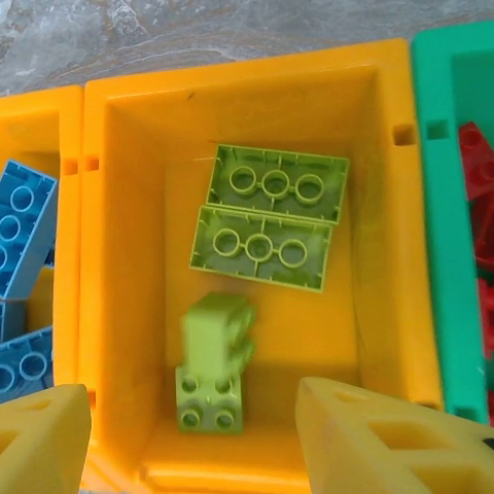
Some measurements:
**Looking at this frame, should the TCP go left to align with the green bin located at (445,205)? Yes or no?**
No

**up/down in my cam frame to face the green bin located at (445,205)**
Up

**fingers to the blurred lime brick located at (217,328) how far**
7.8 cm

